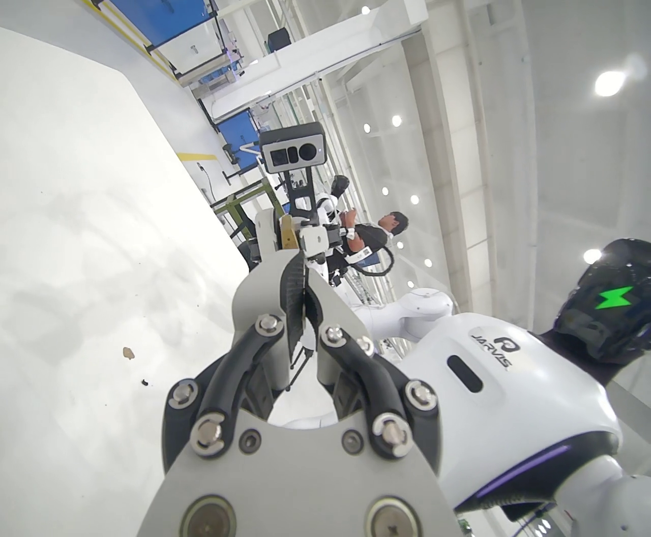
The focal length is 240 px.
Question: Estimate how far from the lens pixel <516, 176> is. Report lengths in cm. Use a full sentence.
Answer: From the look of it, pixel <516, 176> is 295.8 centimeters from the camera.

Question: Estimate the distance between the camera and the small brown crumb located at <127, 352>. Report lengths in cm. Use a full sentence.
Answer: The distance from the camera to the small brown crumb located at <127, 352> is 23.3 centimeters.

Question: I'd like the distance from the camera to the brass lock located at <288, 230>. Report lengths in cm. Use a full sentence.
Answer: Measured from the camera, the brass lock located at <288, 230> is 16.3 centimeters away.

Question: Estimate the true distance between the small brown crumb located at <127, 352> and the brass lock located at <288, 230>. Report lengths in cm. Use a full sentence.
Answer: A string stretched from the small brown crumb located at <127, 352> to the brass lock located at <288, 230> would measure 20.9 centimeters.

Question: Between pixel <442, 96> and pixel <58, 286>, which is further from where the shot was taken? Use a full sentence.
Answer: Comparing pixel <58, 286> with pixel <442, 96>, the object at greater depth is pixel <442, 96>.

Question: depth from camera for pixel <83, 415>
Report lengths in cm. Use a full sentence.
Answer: The z-distance from the camera to pixel <83, 415> is 16.6 centimeters.

